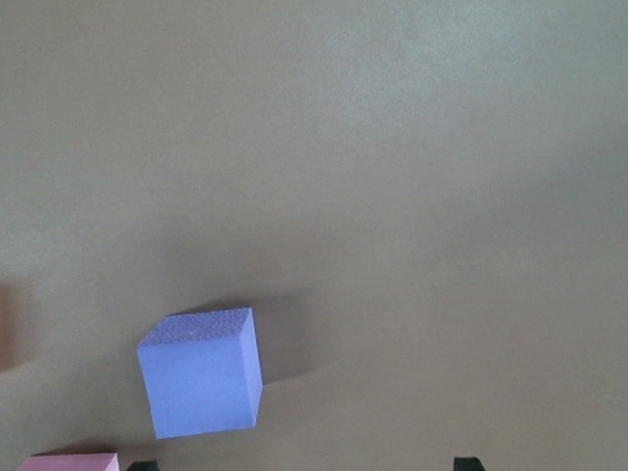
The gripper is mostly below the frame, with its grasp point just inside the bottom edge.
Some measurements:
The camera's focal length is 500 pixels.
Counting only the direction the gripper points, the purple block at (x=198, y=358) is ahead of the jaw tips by 12.6 cm.
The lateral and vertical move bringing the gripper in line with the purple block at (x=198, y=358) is 7.0 cm left and 0.4 cm up.
